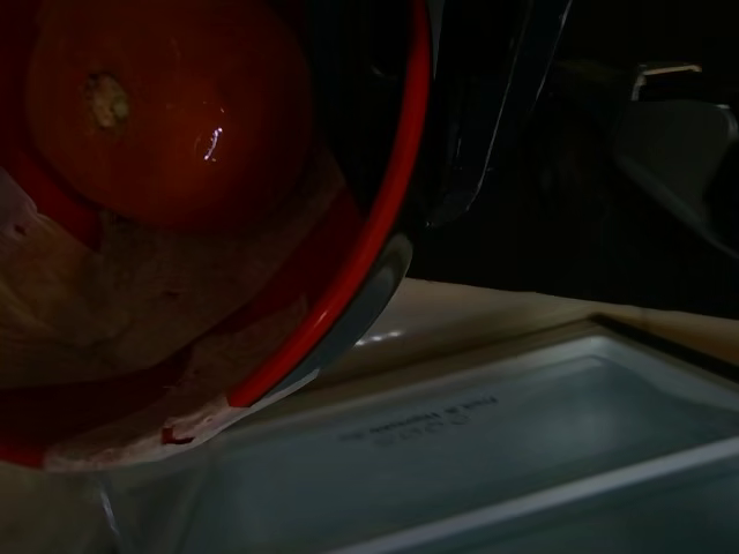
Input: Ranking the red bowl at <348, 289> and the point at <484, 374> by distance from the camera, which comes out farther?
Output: Looks like the point at <484, 374>.
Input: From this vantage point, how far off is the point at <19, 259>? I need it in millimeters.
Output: Around 122 millimeters.
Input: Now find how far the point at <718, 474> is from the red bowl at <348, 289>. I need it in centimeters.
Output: Roughly 40.1 centimeters.
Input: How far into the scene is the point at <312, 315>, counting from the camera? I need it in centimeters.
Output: Its depth is about 6.3 centimeters.
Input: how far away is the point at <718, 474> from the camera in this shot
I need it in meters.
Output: Its depth is about 0.333 meters.
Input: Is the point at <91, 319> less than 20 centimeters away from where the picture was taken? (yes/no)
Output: Yes.
